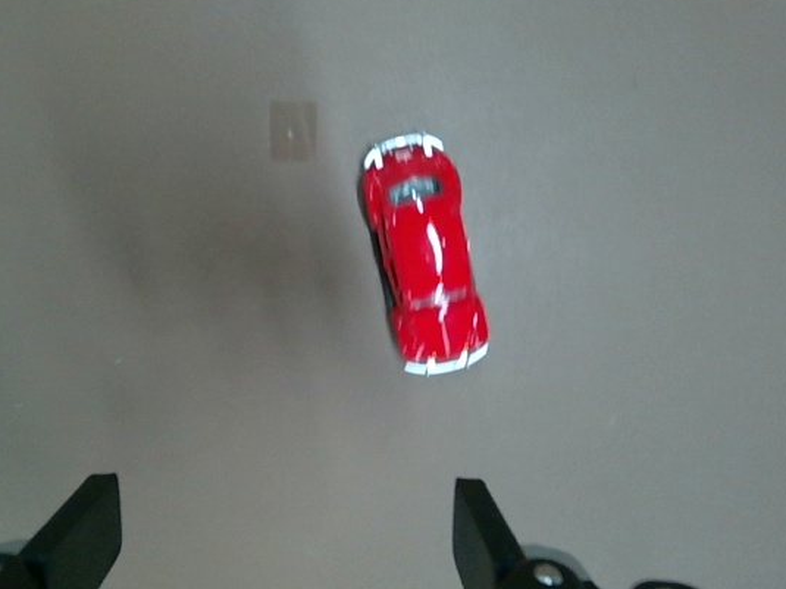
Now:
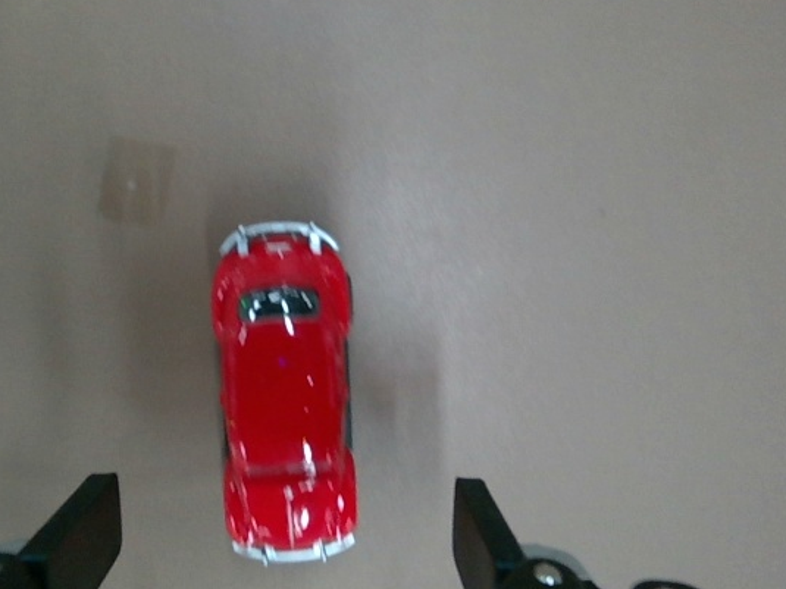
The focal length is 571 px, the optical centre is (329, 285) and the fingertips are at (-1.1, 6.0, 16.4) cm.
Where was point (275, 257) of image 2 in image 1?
[402, 163]
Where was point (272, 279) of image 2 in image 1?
[403, 178]
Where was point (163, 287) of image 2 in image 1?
[324, 202]
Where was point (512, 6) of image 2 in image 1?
out of view
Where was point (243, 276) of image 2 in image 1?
[383, 180]
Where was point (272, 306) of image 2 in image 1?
[405, 197]
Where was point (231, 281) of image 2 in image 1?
[376, 184]
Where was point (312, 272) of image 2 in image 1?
[428, 168]
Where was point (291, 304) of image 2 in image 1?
[418, 193]
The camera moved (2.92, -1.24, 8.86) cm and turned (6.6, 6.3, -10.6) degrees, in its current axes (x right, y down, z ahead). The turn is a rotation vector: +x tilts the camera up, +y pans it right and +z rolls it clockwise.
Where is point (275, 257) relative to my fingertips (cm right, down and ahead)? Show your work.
Match in image 1: (402, 163)
Lens distortion: small
With the camera's turn undone = (402, 163) rotated by (-6.6, -6.3, 10.6) degrees = (353, 240)
Parallax in x = 353 - 275 = 78 px
Pixels from centre = 353 - 329 = 24 px
Depth = (focal length · move right - pixels from centre · move ahead) / parallax = (571 · 2.92 - 24 · 8.86) / 78 = (1667.32 - 212.64) / 78 = 1454.68 / 78 = 18.6 cm
Right of the camera = (x - centre x) · depth / focal length = (275 - 329) · 18.6 / 571 = -1.8 cm
Down from the camera = (y - centre y) · depth / focal length = (257 - 285) · 18.6 / 571 = -0.9 cm
From the fingertips = (right, down, depth) - fingertips = (-1.8, -0.9, 18.6) - (-1.1, 6.0, 16.4) = (-0.7, -6.9, 2.2) cm
Between the fingers? no
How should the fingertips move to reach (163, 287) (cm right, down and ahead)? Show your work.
Match in image 1: (324, 202)
Lens distortion: small
With the camera's turn undone = (324, 202) rotated by (-6.6, -6.3, 10.6) degrees = (271, 262)
Parallax in x = 271 - 163 = 108 px
Pixels from centre = 271 - 329 = -58 px
Depth = (focal length · move right - pixels from centre · move ahead) / parallax = (571 · 2.92 - (-58) · 8.86) / 108 = (1667.32 - (-513.88)) / 108 = 2181.2 / 108 = 20.2 cm
Right of the camera = (x - centre x) · depth / focal length = (163 - 329) · 20.2 / 571 = -5.9 cm
Down from the camera = (y - centre y) · depth / focal length = (287 - 285) · 20.2 / 571 = 0.1 cm
From the fingertips = (right, down, depth) - fingertips = (-5.9, 0.1, 20.2) - (-1.1, 6.0, 16.4) = (-4.8, -5.9, 3.8) cm
Between the fingers? no
